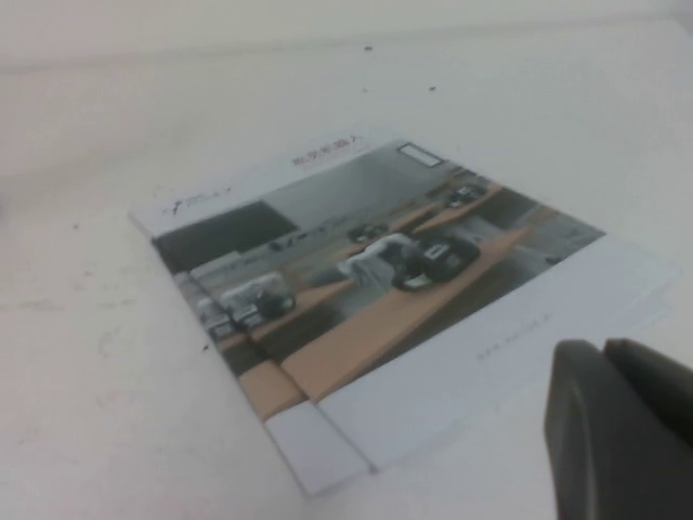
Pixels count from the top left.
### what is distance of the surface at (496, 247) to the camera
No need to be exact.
16 inches

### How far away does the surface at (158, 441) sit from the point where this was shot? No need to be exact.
12 inches

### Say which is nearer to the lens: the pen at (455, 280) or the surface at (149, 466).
This image doesn't seem to have a pen in it.

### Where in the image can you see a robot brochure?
(368, 294)

